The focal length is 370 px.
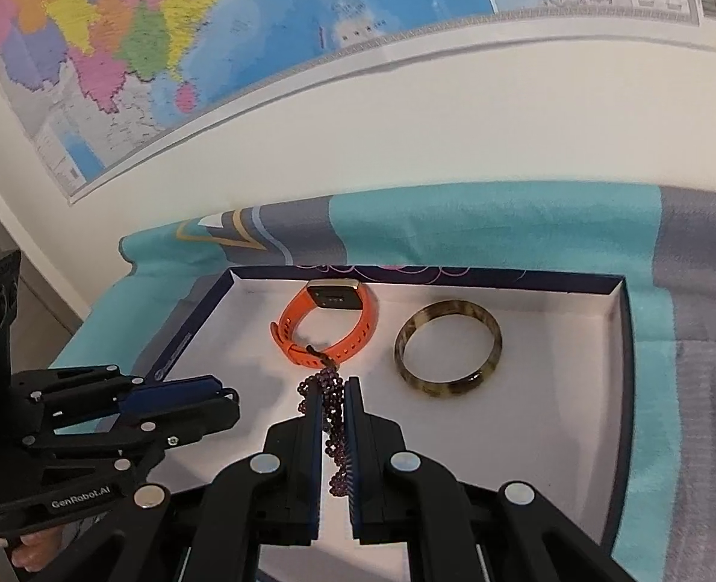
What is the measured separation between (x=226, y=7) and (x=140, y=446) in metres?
0.295

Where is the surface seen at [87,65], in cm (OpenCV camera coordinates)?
(-31.3, -27.4, 29.0)

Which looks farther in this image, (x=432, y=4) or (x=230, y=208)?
(x=230, y=208)

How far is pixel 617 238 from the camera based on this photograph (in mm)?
200

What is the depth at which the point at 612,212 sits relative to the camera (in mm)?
193

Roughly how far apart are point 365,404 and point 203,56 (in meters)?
0.300

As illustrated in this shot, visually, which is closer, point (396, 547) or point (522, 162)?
point (396, 547)

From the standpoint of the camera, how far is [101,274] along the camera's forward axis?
2.601 feet

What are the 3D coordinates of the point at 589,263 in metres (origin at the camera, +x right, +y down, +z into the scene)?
(0.161, -0.020, 0.221)

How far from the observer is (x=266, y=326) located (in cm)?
27.6

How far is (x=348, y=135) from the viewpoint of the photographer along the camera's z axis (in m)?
0.265

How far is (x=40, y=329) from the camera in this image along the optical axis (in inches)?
40.19

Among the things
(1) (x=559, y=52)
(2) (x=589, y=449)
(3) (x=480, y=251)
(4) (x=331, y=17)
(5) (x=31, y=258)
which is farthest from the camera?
(5) (x=31, y=258)

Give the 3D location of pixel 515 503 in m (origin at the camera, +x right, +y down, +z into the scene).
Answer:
(0.034, 0.044, 0.064)

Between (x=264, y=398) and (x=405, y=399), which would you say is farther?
(x=264, y=398)

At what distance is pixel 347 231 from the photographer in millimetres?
302

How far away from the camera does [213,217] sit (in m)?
0.382

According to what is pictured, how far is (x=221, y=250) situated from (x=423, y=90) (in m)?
0.291

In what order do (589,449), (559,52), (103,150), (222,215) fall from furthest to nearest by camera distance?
(103,150)
(222,215)
(559,52)
(589,449)

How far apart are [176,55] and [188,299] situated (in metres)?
0.247

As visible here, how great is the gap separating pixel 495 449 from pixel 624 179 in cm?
18.9

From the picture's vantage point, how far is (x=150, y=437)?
0.427 ft

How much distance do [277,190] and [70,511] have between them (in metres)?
0.307
